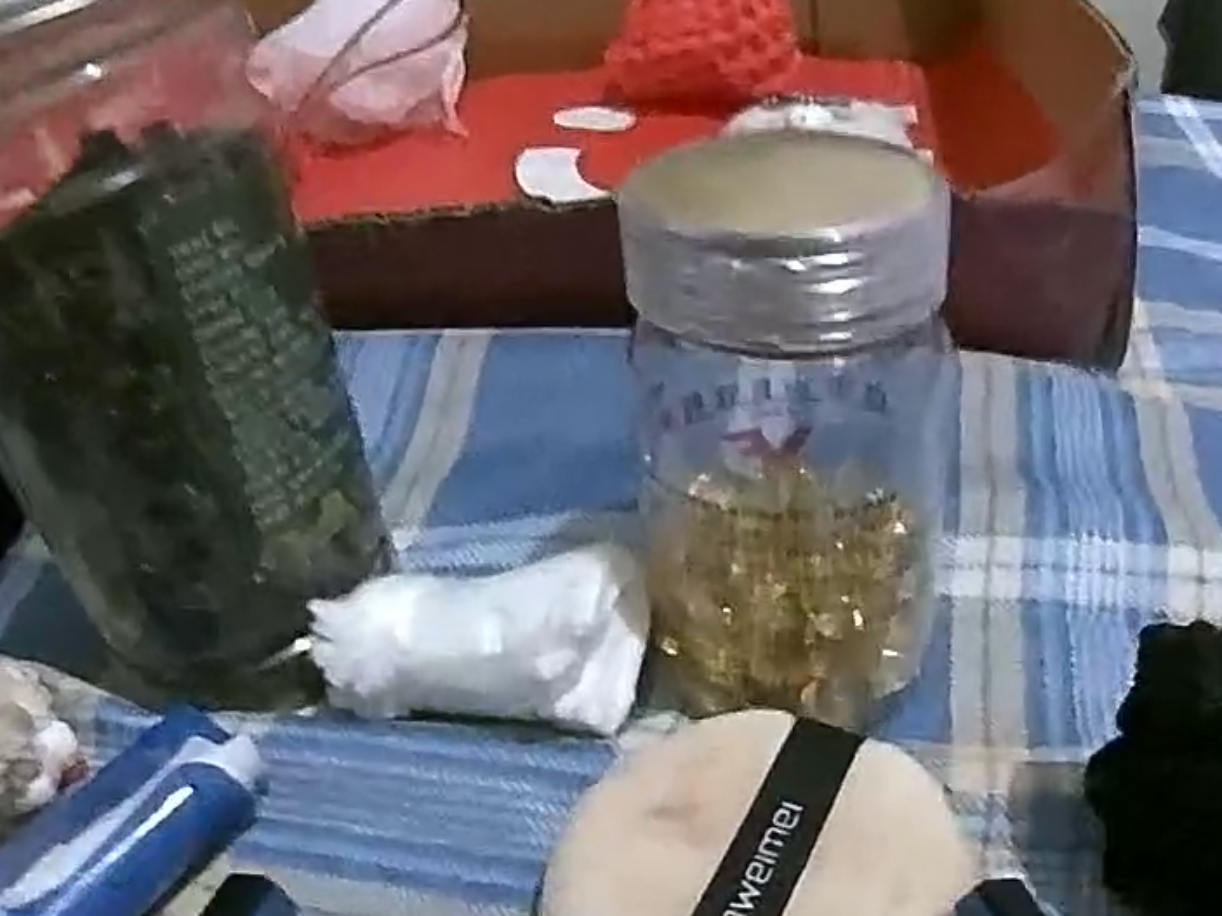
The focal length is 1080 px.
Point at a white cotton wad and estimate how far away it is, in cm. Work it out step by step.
Location: (489, 645)
Opposite edges: (311, 615), (645, 642)
Size in pixels = √((645 - 311)² + (642 - 615)²) = 335 px
Physical size ≈ 5.0 cm
Distance = focal length · physical size / size in pixels = 1080 · 5.0 / 335 = 16.1 cm
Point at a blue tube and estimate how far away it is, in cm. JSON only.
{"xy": [51, 915], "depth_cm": 13.0}
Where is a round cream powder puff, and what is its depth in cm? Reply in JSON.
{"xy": [748, 915], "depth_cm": 12.1}
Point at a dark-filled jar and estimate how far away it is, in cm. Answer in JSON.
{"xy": [141, 339], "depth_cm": 12.8}
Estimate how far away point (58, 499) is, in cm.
14.4
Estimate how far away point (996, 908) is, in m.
0.10
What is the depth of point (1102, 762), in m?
0.13
